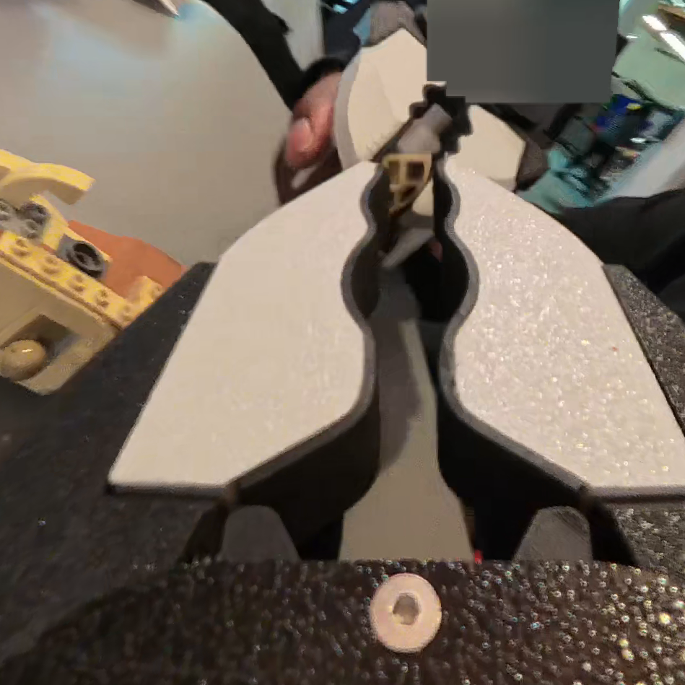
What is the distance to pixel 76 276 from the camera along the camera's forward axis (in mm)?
167

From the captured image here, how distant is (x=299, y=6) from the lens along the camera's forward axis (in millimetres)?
1190

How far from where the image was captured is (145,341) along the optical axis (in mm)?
85

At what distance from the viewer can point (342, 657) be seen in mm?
53

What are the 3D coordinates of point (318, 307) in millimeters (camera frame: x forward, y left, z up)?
(88, 3, 6)

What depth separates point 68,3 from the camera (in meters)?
0.387

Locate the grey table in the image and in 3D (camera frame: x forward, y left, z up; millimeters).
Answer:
(35, 94), at (297, 155, 130)

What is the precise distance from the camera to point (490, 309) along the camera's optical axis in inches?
3.32

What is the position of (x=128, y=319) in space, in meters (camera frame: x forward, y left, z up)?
(0.175, 0.059, 0.009)

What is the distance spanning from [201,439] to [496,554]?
205mm

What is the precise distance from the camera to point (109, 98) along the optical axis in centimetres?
33.5

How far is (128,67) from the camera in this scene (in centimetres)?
37.5
